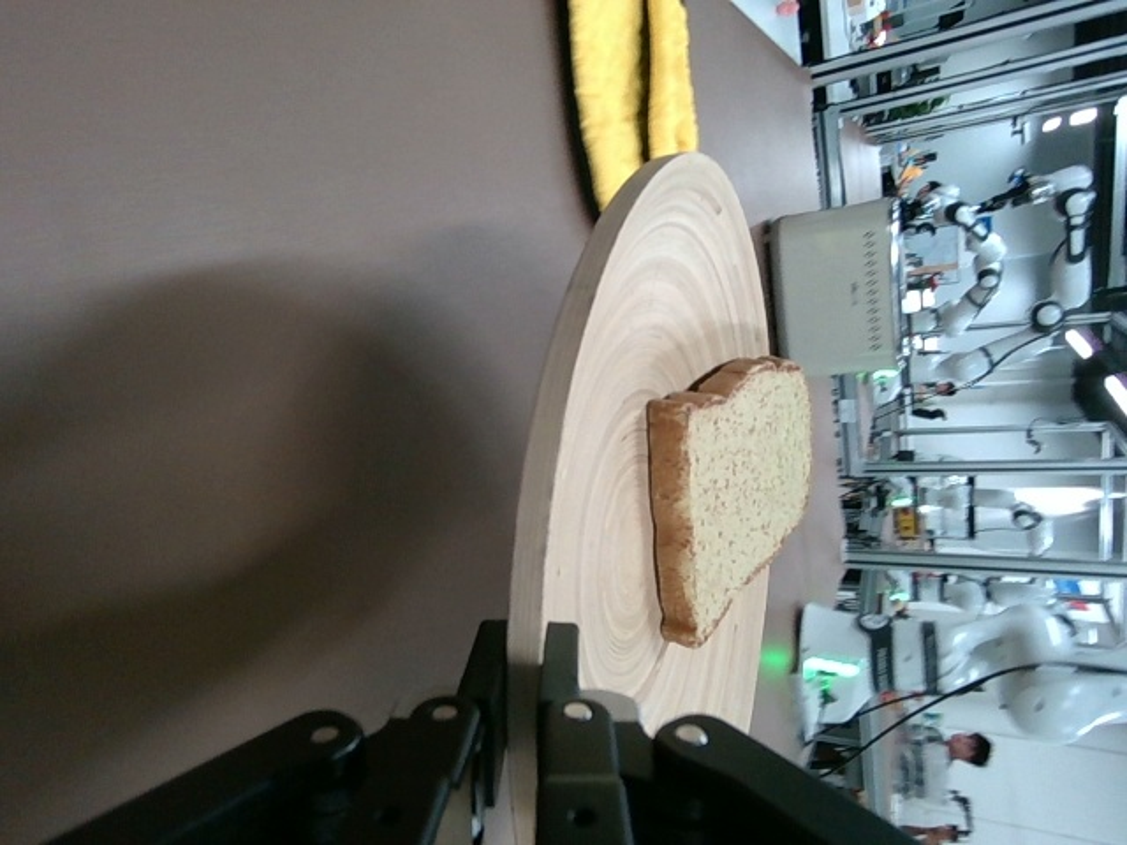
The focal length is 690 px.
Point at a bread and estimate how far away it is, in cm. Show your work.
Location: (729, 439)
Edges: (726, 363), (736, 592)
Apparent span = sqrt((736 - 726)**2 + (592 - 363)**2) = 229 px
Physical span ~ 9.1 cm
Depth = focal length * physical span / apparent span = 690 * 9.1 / 229 = 27.4 cm
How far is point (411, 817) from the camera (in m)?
0.085
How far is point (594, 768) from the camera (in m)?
0.098
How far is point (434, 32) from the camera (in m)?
0.327
